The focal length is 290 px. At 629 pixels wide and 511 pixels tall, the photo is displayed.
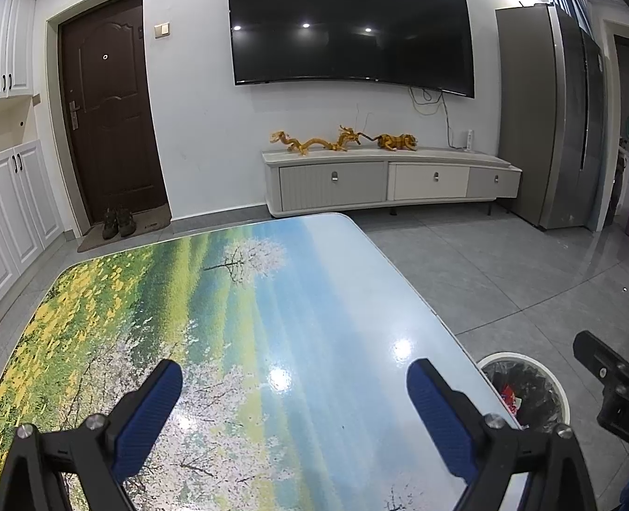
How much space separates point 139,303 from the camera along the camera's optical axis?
326mm

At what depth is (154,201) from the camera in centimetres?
206.9

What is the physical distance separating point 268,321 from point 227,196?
148.3 cm

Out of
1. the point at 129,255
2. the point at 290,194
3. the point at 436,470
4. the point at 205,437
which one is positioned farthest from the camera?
the point at 290,194

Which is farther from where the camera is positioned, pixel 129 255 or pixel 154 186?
pixel 154 186

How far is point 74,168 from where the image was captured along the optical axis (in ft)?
5.55

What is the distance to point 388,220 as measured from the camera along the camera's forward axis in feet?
5.54

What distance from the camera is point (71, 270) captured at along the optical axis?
0.41m

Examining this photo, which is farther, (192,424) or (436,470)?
(192,424)

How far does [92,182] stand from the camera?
1826mm

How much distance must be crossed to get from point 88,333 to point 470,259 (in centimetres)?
148.5

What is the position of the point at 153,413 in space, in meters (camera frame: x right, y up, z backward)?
(-0.054, -0.053, -0.075)

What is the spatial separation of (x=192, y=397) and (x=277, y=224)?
34.7cm

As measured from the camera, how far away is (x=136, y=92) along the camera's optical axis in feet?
5.32

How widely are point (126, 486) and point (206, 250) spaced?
1.185 feet

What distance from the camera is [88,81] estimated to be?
1426 mm

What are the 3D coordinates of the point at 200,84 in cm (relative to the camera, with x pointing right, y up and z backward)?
(-59.7, 94.8, -127.3)

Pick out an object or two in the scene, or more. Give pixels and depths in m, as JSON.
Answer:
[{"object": "brown door", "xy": [110, 119], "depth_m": 1.649}, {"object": "bin", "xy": [527, 385], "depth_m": 0.418}, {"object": "table", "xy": [252, 338], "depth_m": 0.277}]
